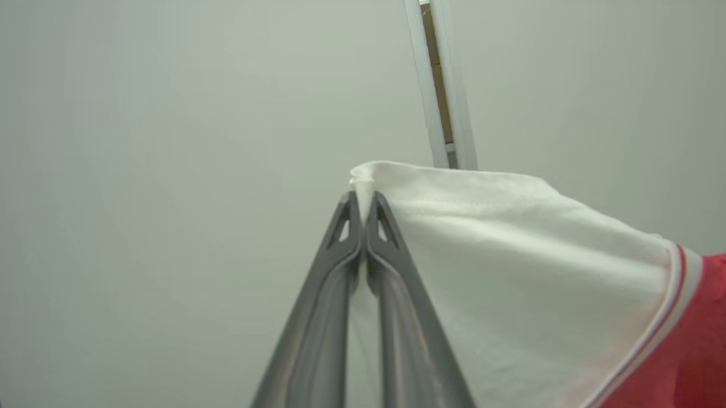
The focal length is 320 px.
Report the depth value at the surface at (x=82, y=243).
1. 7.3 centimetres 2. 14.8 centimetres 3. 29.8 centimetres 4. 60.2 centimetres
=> 4
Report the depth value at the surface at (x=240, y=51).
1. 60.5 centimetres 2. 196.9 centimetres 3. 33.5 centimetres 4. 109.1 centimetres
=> 1
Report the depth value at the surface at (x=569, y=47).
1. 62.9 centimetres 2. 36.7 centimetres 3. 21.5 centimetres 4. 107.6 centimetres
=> 1
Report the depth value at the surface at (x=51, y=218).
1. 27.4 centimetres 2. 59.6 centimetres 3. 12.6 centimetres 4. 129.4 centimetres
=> 2
